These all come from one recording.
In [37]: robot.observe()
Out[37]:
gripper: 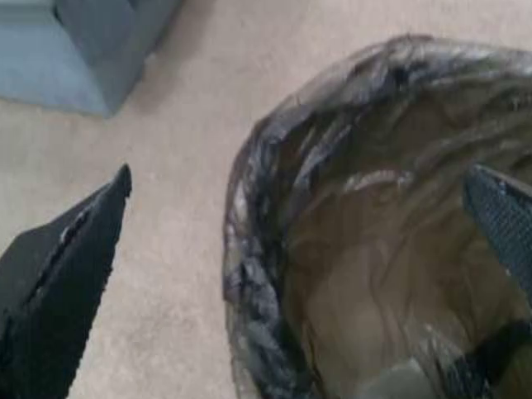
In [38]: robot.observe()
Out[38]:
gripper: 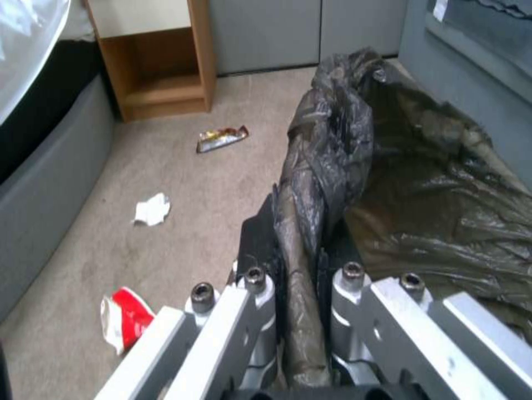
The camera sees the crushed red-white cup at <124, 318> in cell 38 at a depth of 55.4 centimeters.
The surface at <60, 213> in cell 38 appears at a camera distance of 78.0 centimeters.
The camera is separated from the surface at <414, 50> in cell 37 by 27.9 centimeters.
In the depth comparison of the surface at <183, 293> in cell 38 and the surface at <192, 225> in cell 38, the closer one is the surface at <183, 293> in cell 38.
